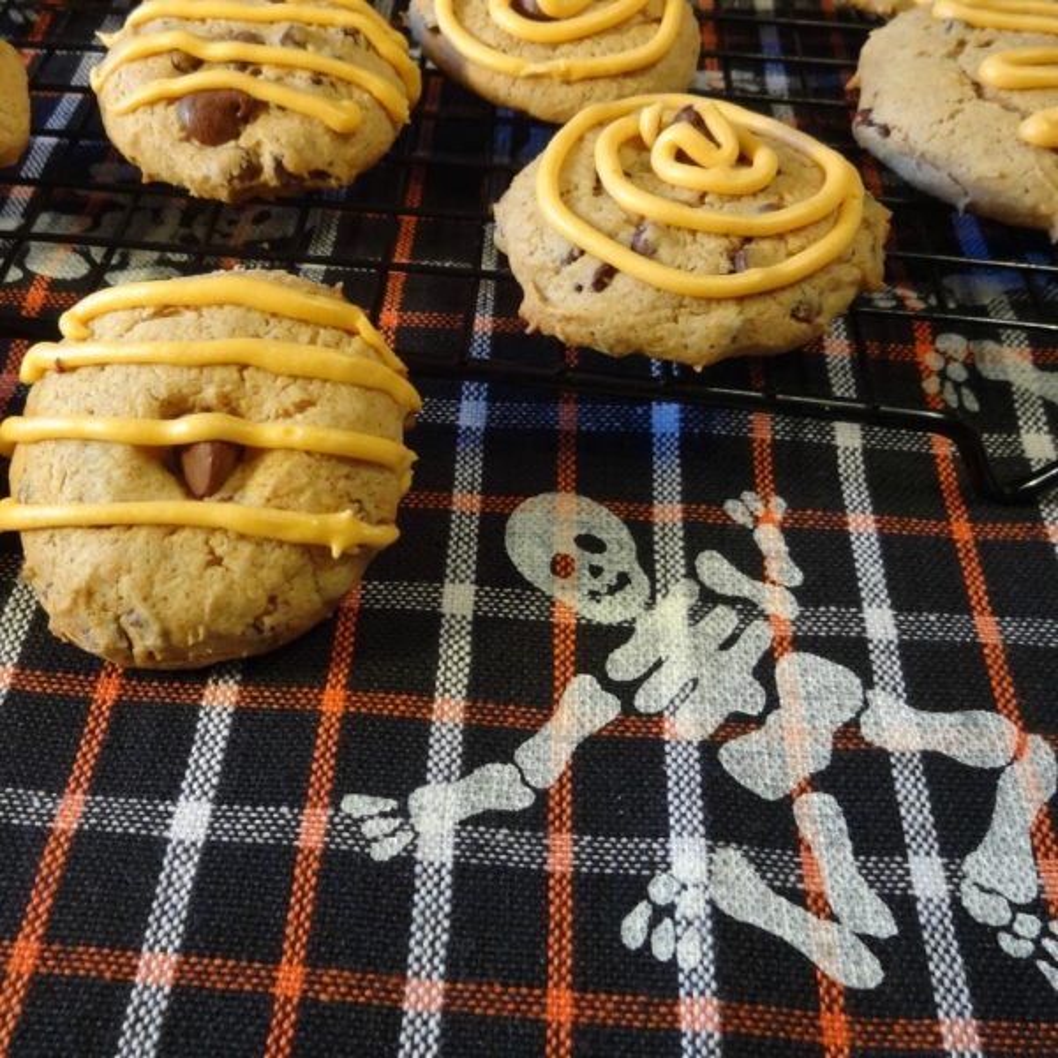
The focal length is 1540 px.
**Question:** Jaw opening for the chocolate chip seen at x=216, y=115 (centimeters)?
**Answer:** 1.4

**Question:** Actual length of the cookie seen at x=686, y=233, please. Report lengths in centimeters.
**Answer:** 6.8

**Question:** The chocolate chip seen at x=216, y=115 and the cookie seen at x=686, y=233: distance (centimeters)?
**Answer:** 9.0

**Question:** What does the icing loop seen at x=702, y=170 measure lengthwise (centimeters)?
**Answer:** 5.7

